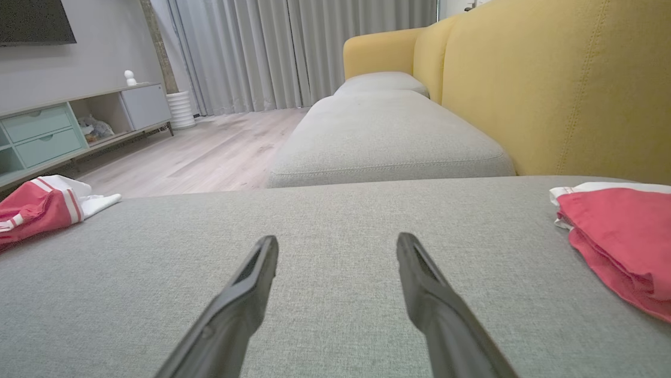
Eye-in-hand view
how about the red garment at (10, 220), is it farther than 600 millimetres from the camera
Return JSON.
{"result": false}
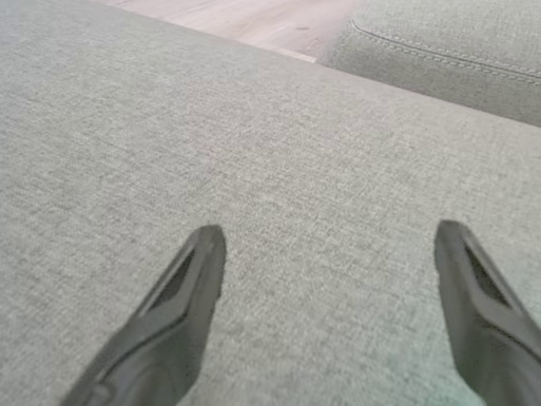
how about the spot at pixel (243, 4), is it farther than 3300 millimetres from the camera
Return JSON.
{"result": false}
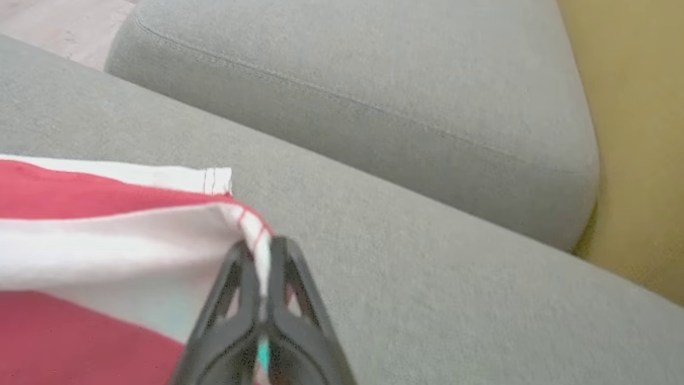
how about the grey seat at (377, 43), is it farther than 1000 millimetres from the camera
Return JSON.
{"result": false}
